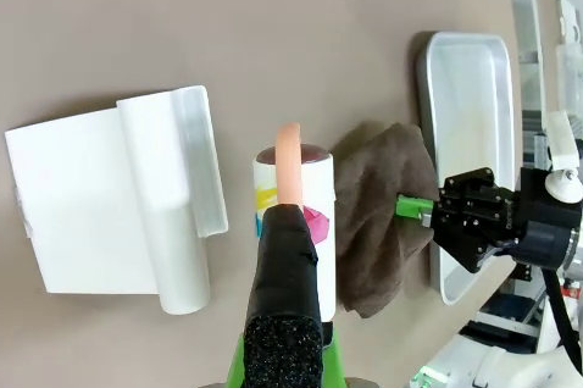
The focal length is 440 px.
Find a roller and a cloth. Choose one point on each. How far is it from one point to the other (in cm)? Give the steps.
Roller: at (293, 190), depth ≈ 18.3 cm
Cloth: at (376, 214), depth ≈ 41.2 cm
Offset in the image plane ≈ 10.4 cm
Depth offset = 41.2 − 18.3 = 22.9 cm
Straight-line distance = √(offset in the image plane² + depth offset²) = √(10.4² + 22.9²) = 25.2 cm
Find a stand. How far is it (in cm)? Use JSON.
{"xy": [121, 201], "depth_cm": 22.1}
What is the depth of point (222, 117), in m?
0.324
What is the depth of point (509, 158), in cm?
67.0
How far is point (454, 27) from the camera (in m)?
0.534
